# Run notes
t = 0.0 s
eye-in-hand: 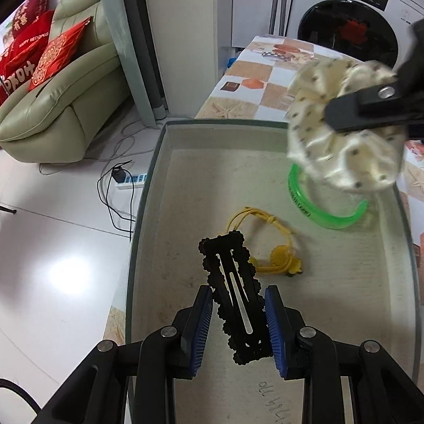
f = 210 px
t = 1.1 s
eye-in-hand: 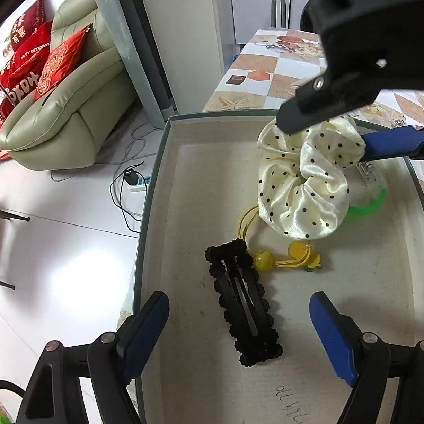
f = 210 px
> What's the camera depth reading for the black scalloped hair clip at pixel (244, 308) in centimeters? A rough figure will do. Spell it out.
thirteen centimetres
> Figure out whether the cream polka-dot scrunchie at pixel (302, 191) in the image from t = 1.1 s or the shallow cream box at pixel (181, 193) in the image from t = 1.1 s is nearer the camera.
the cream polka-dot scrunchie
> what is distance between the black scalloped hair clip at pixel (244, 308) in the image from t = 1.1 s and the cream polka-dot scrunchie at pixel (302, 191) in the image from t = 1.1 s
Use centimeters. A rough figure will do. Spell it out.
eight centimetres
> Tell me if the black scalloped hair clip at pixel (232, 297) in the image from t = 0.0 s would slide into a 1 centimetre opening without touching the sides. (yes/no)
no
